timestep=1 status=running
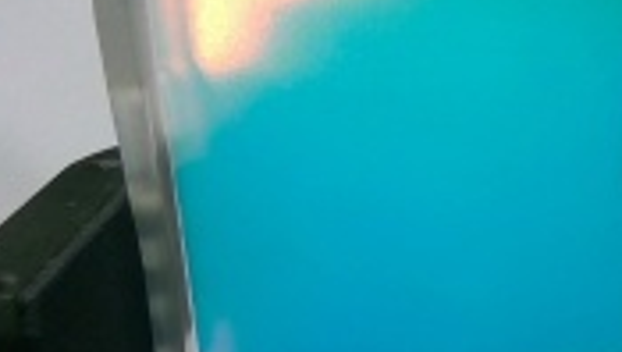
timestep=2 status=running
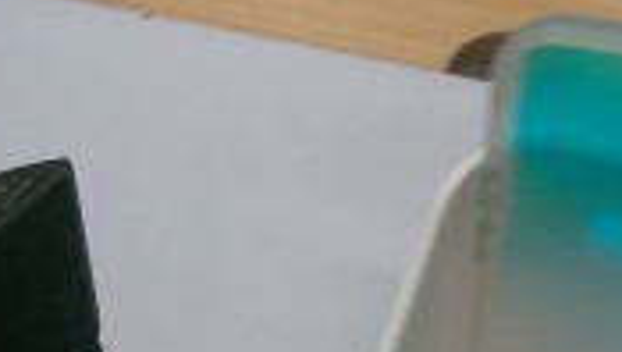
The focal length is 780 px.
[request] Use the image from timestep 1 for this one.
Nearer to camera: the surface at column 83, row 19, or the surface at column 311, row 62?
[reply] That would be the surface at column 311, row 62.
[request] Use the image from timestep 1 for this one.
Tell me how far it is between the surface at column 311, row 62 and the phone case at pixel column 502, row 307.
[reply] Close to 0.034 m.
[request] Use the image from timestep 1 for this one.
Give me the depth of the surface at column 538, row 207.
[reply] Depth: 0.079 m.
